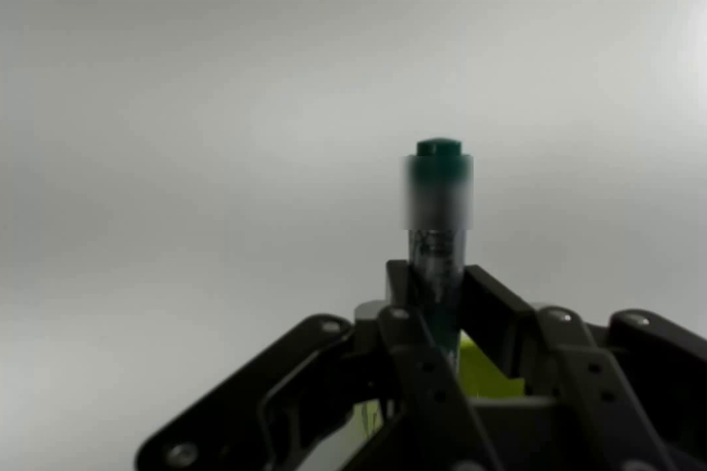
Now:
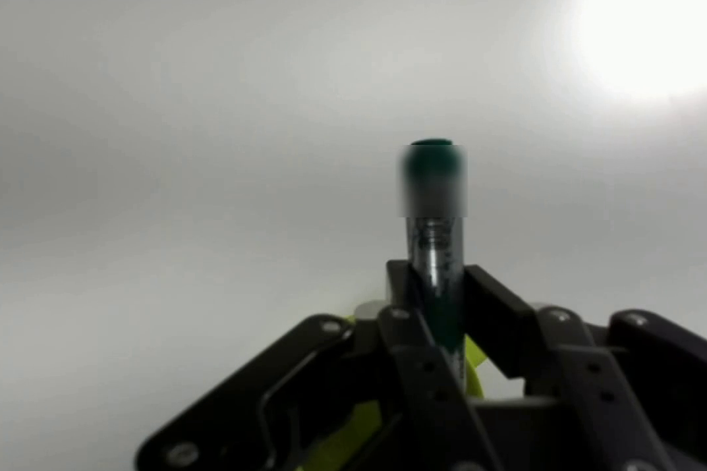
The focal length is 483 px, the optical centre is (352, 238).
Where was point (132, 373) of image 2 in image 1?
[260, 339]
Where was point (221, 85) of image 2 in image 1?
[359, 91]
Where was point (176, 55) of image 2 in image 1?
[323, 59]
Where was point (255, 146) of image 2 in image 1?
[383, 151]
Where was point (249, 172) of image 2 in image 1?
[374, 176]
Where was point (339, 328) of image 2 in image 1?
on the gripper
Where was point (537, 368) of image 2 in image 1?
on the gripper
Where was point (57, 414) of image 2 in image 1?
[203, 363]
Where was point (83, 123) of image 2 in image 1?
[241, 120]
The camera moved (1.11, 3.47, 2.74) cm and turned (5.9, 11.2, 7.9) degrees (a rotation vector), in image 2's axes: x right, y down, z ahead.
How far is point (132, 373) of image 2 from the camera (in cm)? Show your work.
Same point in image 1: (260, 339)
Lens distortion: small
With the camera's turn undone = (260, 339) rotated by (-5.9, -11.2, -7.9) degrees = (173, 419)
Shift in y = 419 - 373 = 46 px
Pixels from centre = 419 - 238 = 181 px
Depth = (focal length × move down - pixels from centre × move ahead) / shift = (483 × 3.47 - 181 × 2.74) / 46 = (1676.01 - 495.94) / 46 = 1180.07 / 46 = 25.7 cm
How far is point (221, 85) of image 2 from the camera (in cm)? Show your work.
Same point in image 1: (359, 91)
Lens distortion: small
With the camera's turn undone = (359, 91) rotated by (-5.9, -11.2, -7.9) degrees = (248, 148)
Shift in y = 148 - 85 = 63 px
Pixels from centre = 148 - 238 = -90 px
Depth = (focal length × move down - pixels from centre × move ahead) / shift = (483 × 3.47 - (-90) × 2.74) / 63 = (1676.01 - (-246.6)) / 63 = 1922.61 / 63 = 30.5 cm
